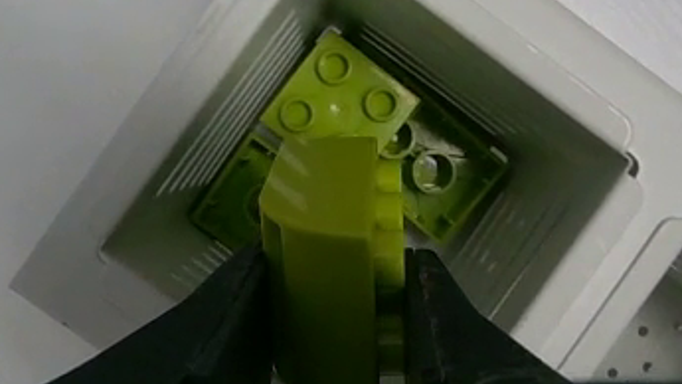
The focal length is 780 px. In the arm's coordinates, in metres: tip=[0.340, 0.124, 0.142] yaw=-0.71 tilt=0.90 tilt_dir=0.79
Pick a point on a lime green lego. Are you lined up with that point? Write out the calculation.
Lime green lego: pixel (329, 270)
Spot straight below the gripper: (340, 263)
Offset right in the image ≈ -0.003 m
Offset up in the image ≈ 0.002 m
Image right, in the arm's axes = (cos(yaw), sin(yaw)) = (cos(-0.71), sin(-0.71)) = (0.758, -0.652)
Image up, in the arm's axes = (-sin(yaw), cos(yaw)) = (0.652, 0.758)
Move = offset right × image right + offset up × image up = -0.003 × (0.758, -0.652) + 0.002 × (0.652, 0.758) = (-0.001, 0.003) m
Goal = tip + move = (0.340, 0.124) + (-0.001, 0.003) = (0.339, 0.127) m
Length of the move = √((-0.001)² + 0.003²) = 0.003 m
Lined up (within 0.02 m)? 0.003 < 0.02, so yes
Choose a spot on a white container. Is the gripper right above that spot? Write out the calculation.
White container: pixel (582, 109)
Spot straight below the gripper: (340, 263)
Offset right in the image ≈ 0.047 m
Offset up in the image ≈ 0.030 m
Image right, in the arm's axes = (cos(yaw), sin(yaw)) = (cos(-0.71), sin(-0.71)) = (0.758, -0.652)
Image up, in the arm's axes = (-sin(yaw), cos(yaw)) = (0.652, 0.758)
Move = offset right × image right + offset up × image up = 0.047 × (0.758, -0.652) + 0.030 × (0.652, 0.758) = (0.055, -0.008) m
Goal = tip + move = (0.340, 0.124) + (0.055, -0.008) = (0.395, 0.116) m
Length of the move = √(0.055² + (-0.008)²) = 0.056 m
Lined up (within 0.02 m)? 0.056 ≥ 0.02, so no
